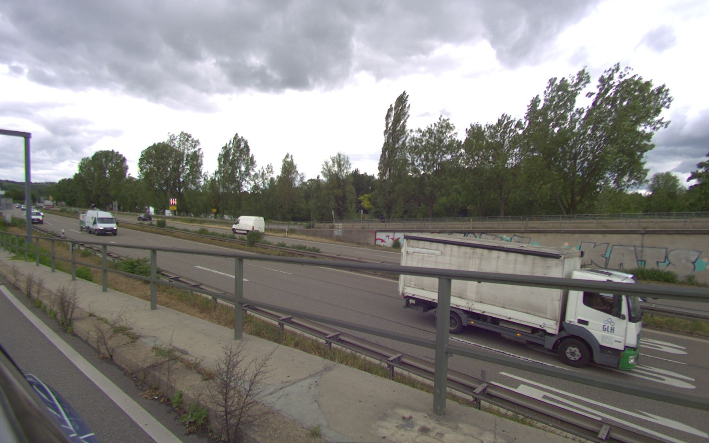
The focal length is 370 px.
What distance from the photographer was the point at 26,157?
78.7 feet

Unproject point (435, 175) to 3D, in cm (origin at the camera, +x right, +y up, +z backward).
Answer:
(1041, 520, -4425)

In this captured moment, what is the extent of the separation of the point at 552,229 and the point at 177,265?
111ft

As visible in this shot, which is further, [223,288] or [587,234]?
[587,234]

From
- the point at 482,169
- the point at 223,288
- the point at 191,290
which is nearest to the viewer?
the point at 191,290

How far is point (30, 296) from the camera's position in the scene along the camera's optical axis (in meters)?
6.94

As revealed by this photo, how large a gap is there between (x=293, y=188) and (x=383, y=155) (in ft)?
78.0

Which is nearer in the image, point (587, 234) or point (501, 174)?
point (587, 234)

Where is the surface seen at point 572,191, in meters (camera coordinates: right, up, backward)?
(26.51, 3.38, -43.66)

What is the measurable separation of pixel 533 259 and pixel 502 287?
2365 mm

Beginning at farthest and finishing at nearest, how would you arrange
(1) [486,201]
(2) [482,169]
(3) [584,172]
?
1. (1) [486,201]
2. (2) [482,169]
3. (3) [584,172]

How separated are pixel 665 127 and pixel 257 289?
46.5 meters

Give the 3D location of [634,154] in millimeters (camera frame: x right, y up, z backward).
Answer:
(28250, 6355, -36451)

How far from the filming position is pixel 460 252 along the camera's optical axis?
12.2 m

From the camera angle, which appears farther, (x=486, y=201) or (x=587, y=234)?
(x=486, y=201)

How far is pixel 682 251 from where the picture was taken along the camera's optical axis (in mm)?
24885

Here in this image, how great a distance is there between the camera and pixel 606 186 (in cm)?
3657

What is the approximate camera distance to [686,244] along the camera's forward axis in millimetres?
24764

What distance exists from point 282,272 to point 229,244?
14003 millimetres

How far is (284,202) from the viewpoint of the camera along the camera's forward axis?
242 feet

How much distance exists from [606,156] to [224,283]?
37203 mm

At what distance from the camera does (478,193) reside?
49.6 m

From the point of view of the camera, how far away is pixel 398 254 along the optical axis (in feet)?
45.2
